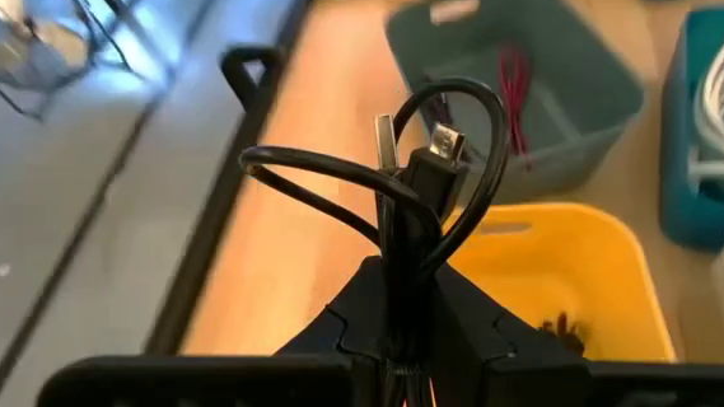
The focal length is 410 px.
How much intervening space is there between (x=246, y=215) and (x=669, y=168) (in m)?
0.341

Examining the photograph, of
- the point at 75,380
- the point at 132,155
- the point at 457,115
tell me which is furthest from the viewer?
the point at 132,155

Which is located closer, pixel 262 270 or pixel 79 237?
pixel 262 270

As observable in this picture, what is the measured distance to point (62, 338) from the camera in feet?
4.484

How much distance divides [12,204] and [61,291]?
62.9 centimetres

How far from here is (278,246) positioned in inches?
14.25

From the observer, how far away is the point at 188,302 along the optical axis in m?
0.342

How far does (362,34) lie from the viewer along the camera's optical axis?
49.5 centimetres

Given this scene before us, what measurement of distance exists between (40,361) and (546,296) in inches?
64.88

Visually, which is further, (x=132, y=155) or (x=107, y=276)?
(x=132, y=155)

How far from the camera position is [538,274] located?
0.290 metres

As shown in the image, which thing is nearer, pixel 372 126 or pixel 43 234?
pixel 372 126

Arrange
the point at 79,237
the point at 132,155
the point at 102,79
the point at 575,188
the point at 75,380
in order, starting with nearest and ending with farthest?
1. the point at 75,380
2. the point at 575,188
3. the point at 79,237
4. the point at 132,155
5. the point at 102,79

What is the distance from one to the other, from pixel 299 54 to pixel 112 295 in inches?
51.51

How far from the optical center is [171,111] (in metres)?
1.880

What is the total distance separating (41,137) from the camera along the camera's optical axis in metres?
1.999

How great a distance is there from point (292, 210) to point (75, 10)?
2.344m

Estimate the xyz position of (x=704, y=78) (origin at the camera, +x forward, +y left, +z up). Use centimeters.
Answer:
(29.8, -25.1, 9.2)

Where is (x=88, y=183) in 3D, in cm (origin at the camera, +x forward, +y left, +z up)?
(174.5, 116.8, 8.4)

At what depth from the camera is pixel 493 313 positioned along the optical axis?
2.86 inches

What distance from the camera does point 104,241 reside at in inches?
61.15

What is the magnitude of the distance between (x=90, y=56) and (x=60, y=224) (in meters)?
1.026

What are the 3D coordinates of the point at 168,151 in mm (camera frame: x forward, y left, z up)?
(1739, 819, 219)
